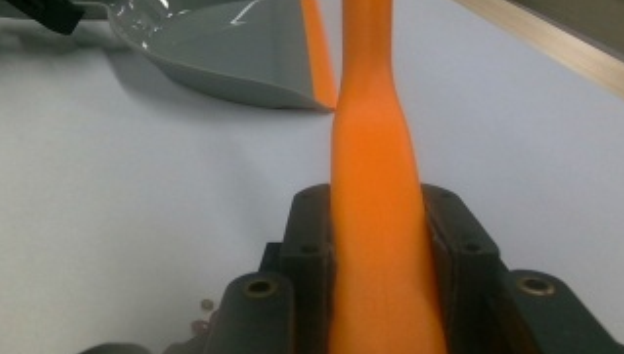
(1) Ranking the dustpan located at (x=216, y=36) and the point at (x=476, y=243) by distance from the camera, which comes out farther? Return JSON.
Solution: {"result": "dustpan located at (x=216, y=36)"}
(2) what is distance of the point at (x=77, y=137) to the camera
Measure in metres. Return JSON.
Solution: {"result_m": 0.258}
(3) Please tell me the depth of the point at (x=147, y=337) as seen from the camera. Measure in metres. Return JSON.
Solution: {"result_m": 0.171}
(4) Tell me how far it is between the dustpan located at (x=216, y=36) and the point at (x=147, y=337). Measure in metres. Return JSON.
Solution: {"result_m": 0.248}
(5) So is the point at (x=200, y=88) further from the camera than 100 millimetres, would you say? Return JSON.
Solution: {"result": true}
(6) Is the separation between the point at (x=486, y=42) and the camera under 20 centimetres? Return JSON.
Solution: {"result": false}
